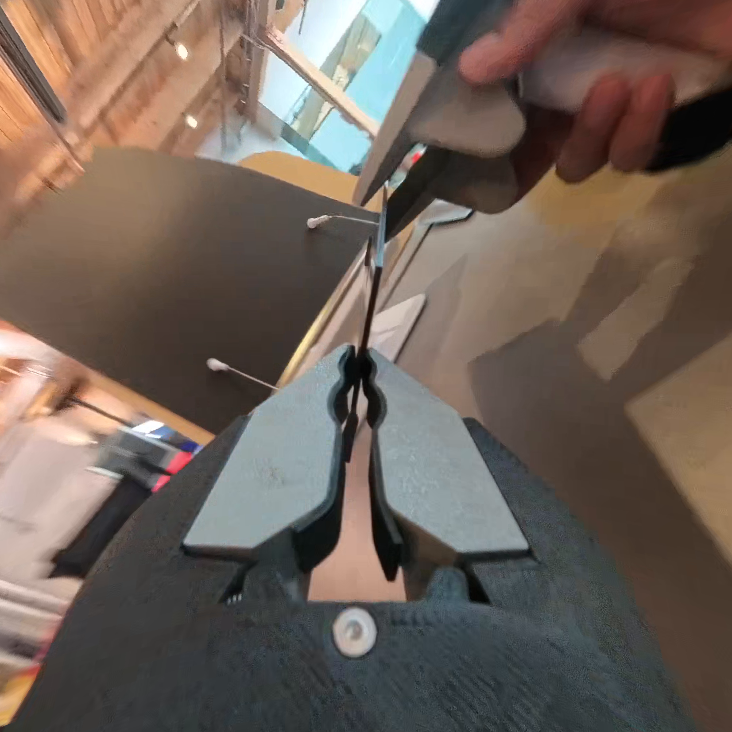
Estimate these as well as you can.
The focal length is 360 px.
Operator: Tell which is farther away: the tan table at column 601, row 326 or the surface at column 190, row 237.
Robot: The surface at column 190, row 237.
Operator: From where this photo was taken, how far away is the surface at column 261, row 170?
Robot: 439 mm.
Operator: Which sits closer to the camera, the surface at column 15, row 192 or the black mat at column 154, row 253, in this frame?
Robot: The black mat at column 154, row 253.
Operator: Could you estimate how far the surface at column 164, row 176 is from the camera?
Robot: 457 mm.
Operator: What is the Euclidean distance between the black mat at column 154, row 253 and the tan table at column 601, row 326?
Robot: 431 mm.
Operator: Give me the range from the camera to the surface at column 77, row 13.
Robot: 3090 mm.
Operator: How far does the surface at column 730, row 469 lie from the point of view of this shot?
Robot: 120 mm.
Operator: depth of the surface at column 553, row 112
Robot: 180 mm.
